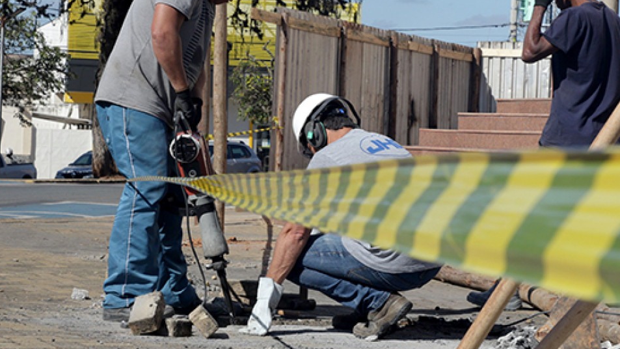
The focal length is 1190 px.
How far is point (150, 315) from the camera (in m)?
5.762
